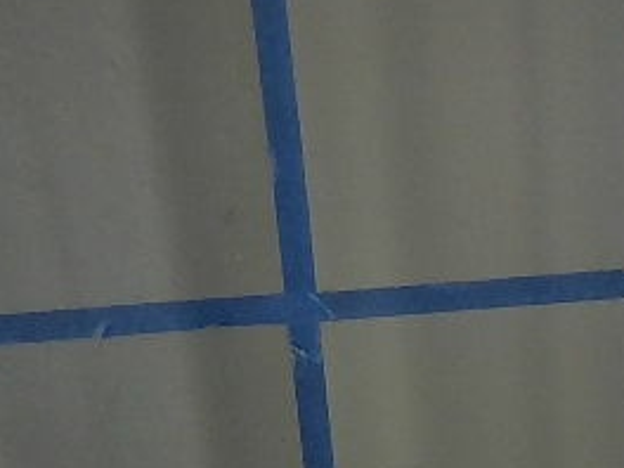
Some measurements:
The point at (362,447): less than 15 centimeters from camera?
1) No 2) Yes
1
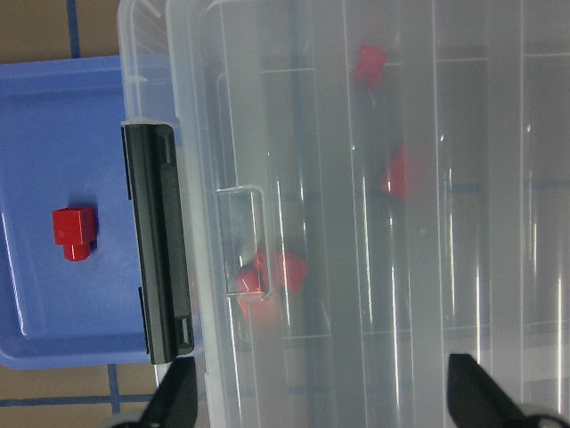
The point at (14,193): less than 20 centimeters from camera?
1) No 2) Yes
1
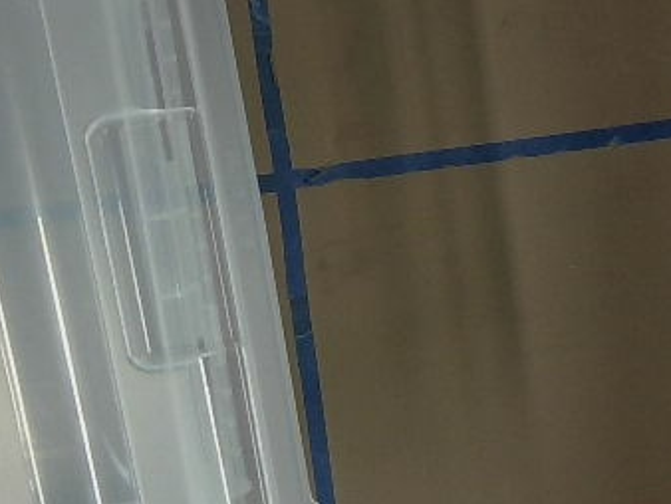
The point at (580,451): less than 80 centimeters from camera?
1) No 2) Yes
2
